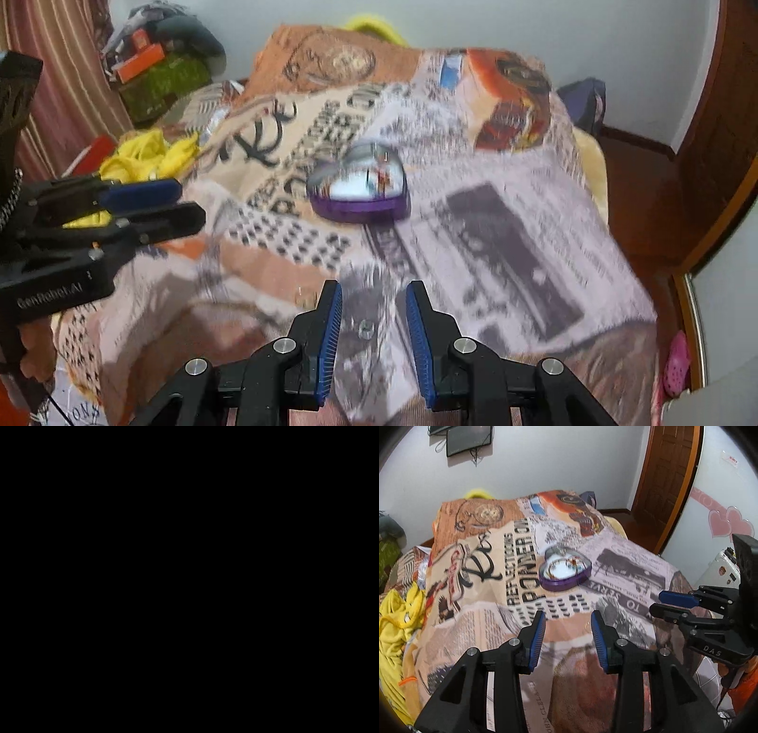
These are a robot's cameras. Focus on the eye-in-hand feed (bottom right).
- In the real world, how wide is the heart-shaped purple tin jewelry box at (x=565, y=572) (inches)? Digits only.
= 3.7
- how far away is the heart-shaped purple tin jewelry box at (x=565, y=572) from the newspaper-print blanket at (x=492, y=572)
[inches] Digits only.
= 5.9
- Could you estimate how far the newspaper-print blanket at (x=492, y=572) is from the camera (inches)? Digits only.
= 10.8
